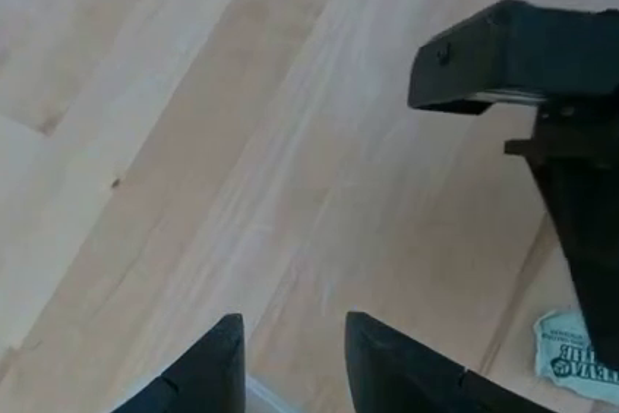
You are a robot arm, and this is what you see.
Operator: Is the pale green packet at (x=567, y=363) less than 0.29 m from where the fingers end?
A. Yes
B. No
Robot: A
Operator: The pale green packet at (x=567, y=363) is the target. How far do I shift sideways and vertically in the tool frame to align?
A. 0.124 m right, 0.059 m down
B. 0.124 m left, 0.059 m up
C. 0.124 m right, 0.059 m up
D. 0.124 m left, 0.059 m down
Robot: A
